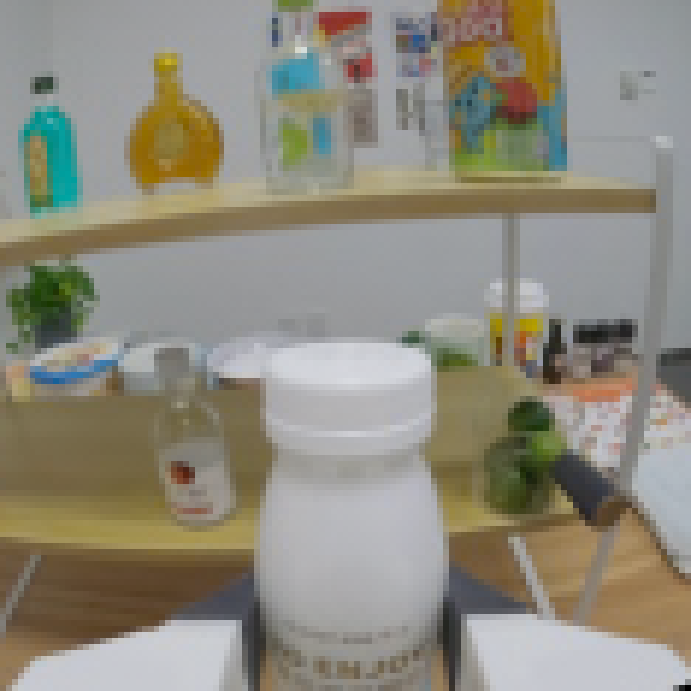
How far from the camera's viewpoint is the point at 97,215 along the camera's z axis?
0.223 metres

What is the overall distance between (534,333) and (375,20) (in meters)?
1.627

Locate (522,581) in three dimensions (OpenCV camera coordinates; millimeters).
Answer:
(154, 207, 397)

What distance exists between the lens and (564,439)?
241 mm

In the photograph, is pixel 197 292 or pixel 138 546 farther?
pixel 197 292

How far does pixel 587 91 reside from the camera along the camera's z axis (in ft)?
6.093

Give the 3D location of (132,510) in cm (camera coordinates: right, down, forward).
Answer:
(-12.6, 10.0, 28.0)

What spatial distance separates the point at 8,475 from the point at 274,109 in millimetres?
312

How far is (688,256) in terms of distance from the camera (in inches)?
85.26

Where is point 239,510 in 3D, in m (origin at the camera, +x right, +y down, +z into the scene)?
(-0.060, 0.095, 0.280)

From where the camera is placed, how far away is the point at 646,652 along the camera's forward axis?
0.066m

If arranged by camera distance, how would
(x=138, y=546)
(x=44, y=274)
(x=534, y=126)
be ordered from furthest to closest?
(x=44, y=274) → (x=138, y=546) → (x=534, y=126)

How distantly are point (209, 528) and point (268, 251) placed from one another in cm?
186.3

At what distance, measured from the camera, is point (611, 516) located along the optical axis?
19.6 cm

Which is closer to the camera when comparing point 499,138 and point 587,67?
point 499,138

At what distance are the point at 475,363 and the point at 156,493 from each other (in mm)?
496

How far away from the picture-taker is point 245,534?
262 millimetres

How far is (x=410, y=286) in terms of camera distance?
214.1 centimetres

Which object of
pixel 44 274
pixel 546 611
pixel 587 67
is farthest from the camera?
pixel 587 67

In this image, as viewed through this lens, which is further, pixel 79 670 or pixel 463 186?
pixel 463 186

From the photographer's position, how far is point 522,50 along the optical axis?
175 millimetres

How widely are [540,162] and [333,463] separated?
6.47 inches

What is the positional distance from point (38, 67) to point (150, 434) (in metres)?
1.998
